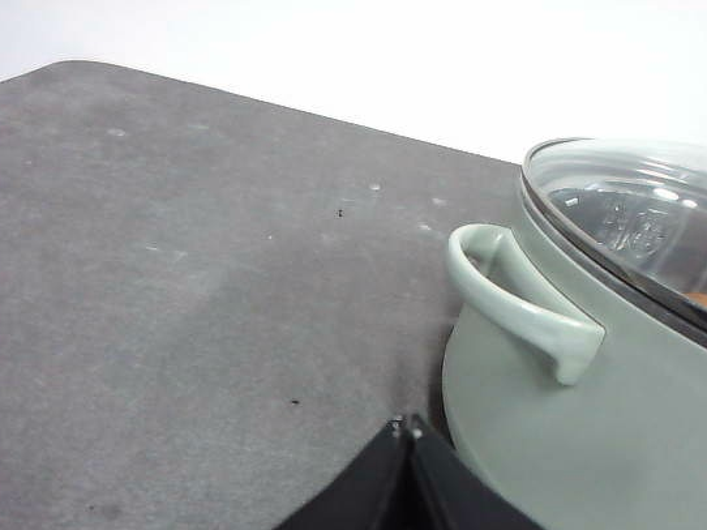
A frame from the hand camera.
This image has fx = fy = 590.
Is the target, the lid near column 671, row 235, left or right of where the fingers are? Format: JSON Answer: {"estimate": "right"}
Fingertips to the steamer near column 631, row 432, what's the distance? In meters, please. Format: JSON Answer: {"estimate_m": 0.096}
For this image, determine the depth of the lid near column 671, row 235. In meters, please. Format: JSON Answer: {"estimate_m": 0.326}
